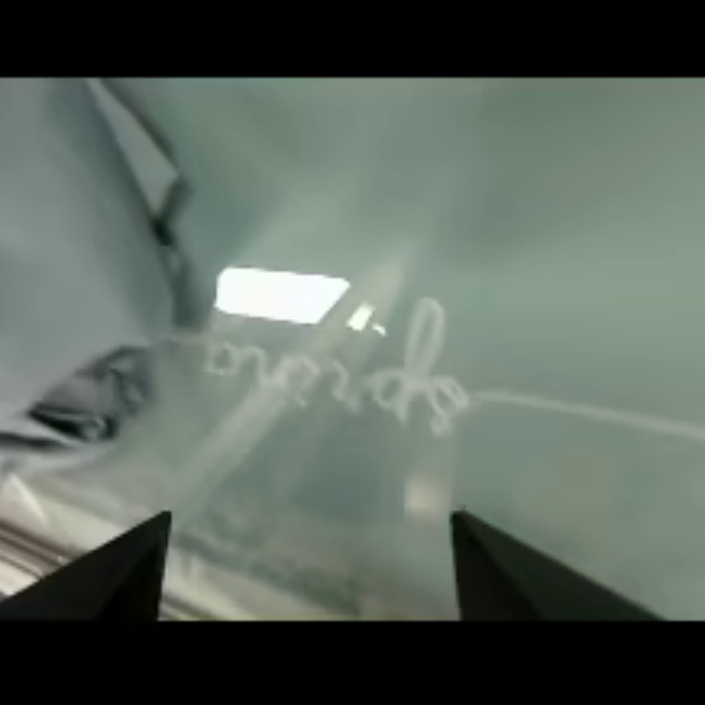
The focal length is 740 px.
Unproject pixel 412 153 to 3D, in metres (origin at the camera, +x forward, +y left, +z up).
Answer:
(0.173, -0.014, 0.045)

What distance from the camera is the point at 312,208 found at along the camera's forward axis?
196 mm

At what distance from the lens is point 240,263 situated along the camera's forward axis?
0.22 meters

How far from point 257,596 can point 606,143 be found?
27.2cm

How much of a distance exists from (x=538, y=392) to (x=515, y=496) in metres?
0.04

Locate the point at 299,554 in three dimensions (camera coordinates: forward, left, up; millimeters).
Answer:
(310, 23, -86)

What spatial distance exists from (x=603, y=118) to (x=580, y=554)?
0.13 metres

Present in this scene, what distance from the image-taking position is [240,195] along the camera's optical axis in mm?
204

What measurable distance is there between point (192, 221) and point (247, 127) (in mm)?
40

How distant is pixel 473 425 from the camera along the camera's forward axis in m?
0.21

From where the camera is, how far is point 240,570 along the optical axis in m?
0.34

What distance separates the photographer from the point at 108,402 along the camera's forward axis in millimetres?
304

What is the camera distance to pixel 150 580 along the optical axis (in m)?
0.17

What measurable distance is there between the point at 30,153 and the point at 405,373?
0.443 ft

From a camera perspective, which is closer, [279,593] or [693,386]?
[693,386]

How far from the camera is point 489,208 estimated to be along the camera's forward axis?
0.566 ft

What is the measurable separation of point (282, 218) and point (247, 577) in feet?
0.67

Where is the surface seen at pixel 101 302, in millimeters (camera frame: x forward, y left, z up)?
(261, 89, 18)

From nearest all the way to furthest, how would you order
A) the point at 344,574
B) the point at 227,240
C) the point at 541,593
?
the point at 541,593
the point at 227,240
the point at 344,574

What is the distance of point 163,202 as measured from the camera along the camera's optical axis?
8.66 inches

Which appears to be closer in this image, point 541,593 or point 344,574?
point 541,593

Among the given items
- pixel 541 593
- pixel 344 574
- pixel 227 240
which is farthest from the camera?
pixel 344 574

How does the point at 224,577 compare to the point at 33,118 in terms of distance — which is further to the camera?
the point at 224,577
